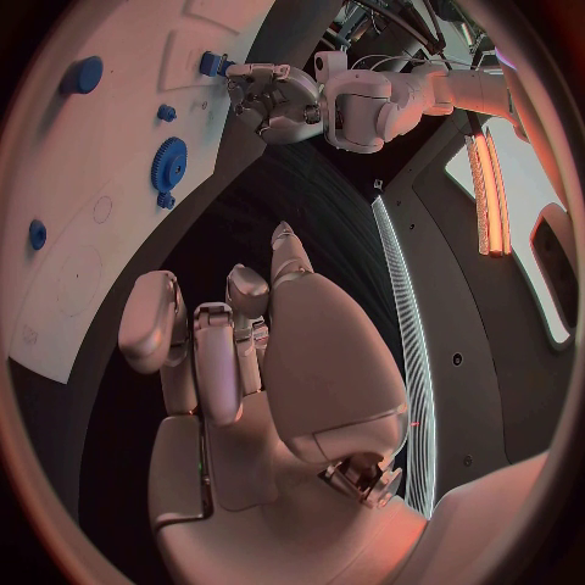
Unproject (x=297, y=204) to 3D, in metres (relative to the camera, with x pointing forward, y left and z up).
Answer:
(1.173, -0.079, 0.528)

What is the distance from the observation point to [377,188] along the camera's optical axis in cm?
246.1

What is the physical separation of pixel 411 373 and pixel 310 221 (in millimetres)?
1393

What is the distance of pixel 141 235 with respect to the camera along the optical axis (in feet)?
0.597

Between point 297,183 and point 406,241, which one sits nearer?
point 297,183

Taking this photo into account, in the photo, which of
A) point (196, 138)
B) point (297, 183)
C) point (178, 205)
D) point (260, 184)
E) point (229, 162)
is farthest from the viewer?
point (297, 183)

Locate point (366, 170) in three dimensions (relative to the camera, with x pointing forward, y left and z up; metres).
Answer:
(2.323, -1.336, 1.656)

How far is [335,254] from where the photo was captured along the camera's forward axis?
1.224 m

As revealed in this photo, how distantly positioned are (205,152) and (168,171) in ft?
0.388

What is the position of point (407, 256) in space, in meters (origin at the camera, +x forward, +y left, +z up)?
(1.667, -1.453, 0.342)

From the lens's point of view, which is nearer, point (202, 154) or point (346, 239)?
point (202, 154)

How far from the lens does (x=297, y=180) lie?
133.3cm

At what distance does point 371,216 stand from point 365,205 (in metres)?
0.175

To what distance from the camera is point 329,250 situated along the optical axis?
1192 millimetres

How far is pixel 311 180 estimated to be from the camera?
4.919ft

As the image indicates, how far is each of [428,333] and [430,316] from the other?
0.136 meters

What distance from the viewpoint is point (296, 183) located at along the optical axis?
4.262 ft

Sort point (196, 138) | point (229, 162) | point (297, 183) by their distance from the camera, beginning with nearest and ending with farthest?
1. point (196, 138)
2. point (229, 162)
3. point (297, 183)

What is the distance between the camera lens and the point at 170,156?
0.480ft

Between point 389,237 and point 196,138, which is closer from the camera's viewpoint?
point 196,138

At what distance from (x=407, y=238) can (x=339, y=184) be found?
1060 mm

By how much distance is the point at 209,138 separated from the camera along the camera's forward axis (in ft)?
0.723

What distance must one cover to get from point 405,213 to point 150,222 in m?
2.634
